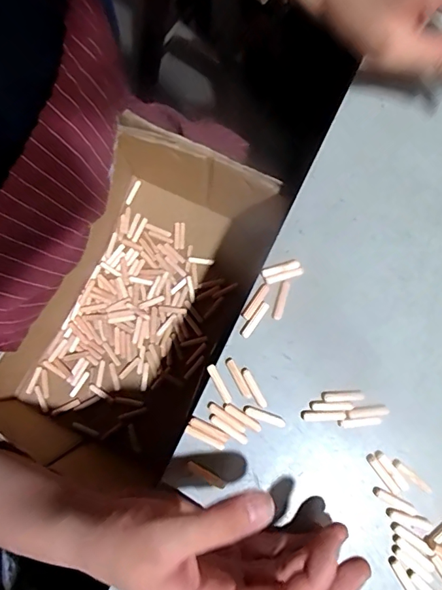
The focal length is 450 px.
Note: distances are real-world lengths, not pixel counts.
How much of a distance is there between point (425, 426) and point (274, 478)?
0.115 meters

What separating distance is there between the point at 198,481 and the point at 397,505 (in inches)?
5.43

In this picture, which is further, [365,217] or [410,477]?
[365,217]

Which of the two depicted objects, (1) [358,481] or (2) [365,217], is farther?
(2) [365,217]

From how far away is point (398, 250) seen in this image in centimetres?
34.8

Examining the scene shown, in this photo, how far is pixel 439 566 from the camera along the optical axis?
0.303 m

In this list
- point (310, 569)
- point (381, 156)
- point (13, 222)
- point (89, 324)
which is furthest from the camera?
point (89, 324)

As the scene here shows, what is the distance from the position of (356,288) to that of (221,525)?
190 mm

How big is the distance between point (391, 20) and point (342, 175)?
10.8cm

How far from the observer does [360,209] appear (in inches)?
13.96

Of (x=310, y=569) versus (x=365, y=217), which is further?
(x=365, y=217)

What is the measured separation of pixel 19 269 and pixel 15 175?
6.3cm

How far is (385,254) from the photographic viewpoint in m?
0.347

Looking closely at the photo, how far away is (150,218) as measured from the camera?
1.653 ft

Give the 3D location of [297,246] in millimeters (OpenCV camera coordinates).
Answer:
(59, -37, 347)

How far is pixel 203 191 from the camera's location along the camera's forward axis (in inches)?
20.06

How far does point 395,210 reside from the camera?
35.5cm

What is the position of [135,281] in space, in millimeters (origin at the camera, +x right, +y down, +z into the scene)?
(-92, -14, 488)

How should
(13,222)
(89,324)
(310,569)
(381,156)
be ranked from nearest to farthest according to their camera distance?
(310,569), (13,222), (381,156), (89,324)

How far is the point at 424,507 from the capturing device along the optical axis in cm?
31.2

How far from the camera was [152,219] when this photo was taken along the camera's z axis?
50.4 centimetres

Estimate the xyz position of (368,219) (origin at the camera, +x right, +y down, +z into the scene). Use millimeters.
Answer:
(115, -59, 354)

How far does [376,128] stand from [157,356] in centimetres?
29.7
